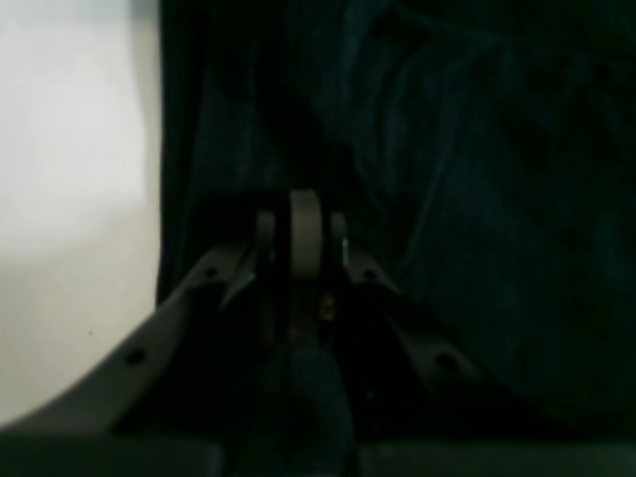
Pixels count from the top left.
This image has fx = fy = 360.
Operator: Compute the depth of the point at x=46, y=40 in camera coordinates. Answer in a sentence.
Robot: The estimated depth of the point at x=46, y=40 from the camera is 118 mm.
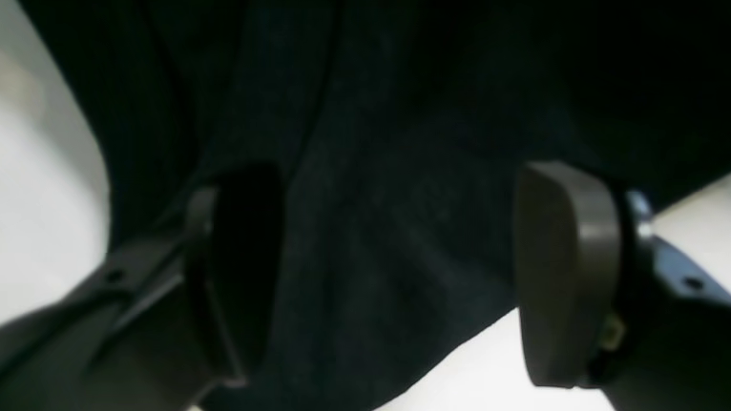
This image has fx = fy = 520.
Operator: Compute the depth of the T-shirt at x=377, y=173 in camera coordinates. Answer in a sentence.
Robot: The estimated depth of the T-shirt at x=377, y=173 from the camera is 202 mm.
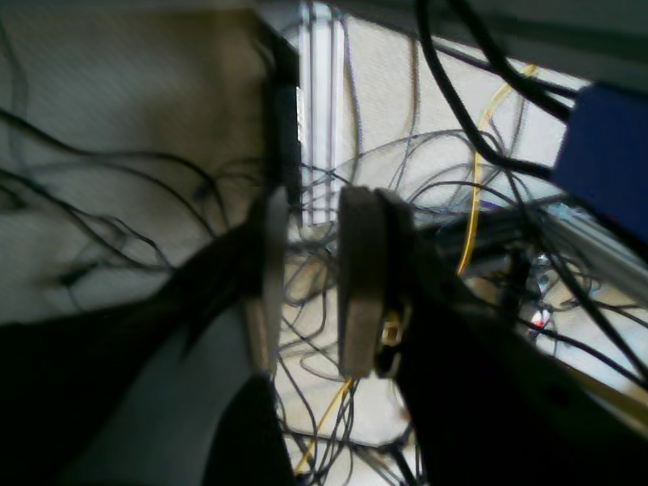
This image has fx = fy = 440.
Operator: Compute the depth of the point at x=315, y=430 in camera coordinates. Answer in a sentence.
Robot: The estimated depth of the point at x=315, y=430 from the camera is 1115 mm.
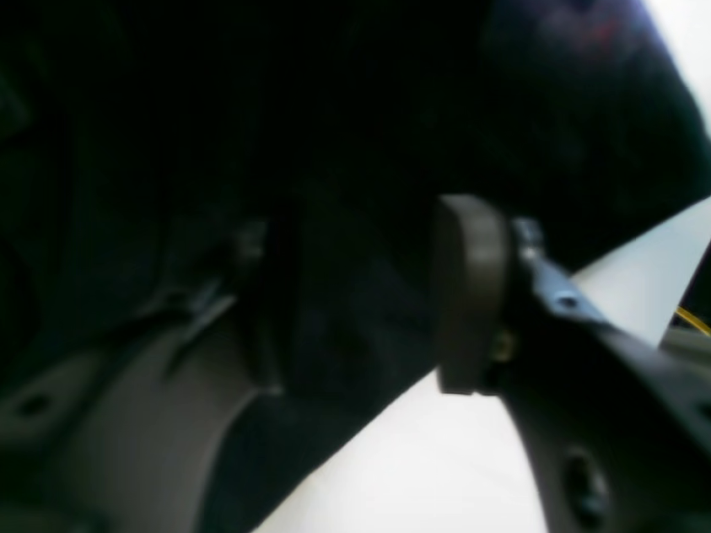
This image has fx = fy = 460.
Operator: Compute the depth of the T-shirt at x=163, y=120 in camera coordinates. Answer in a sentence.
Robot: The estimated depth of the T-shirt at x=163, y=120 from the camera is 174 mm.
